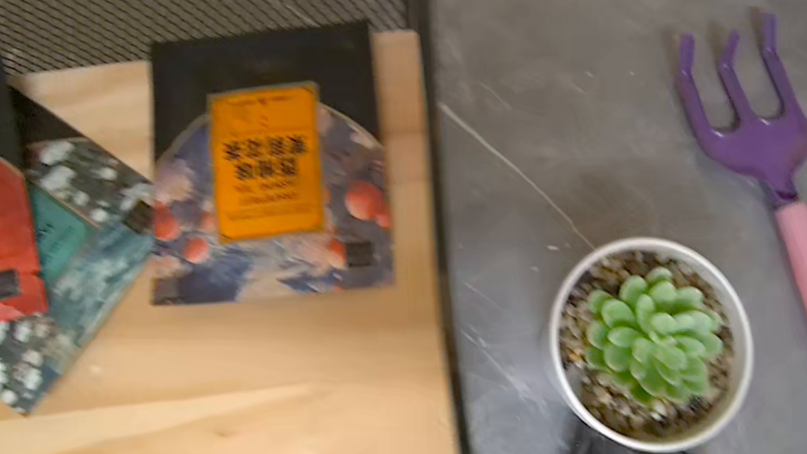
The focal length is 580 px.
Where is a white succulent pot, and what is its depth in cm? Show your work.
Pixel: (732, 399)
Opposite edges: (548, 345), (753, 345)
Span in pixels = 753 − 548 = 205 px
Actual span ≈ 9.3 cm
Distance from the camera = focal length × actual span / span in pixels = 580 × 9.3 / 205 = 26.3 cm
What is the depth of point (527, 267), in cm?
36.4
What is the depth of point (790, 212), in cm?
35.3
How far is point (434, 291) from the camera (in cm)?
19.5
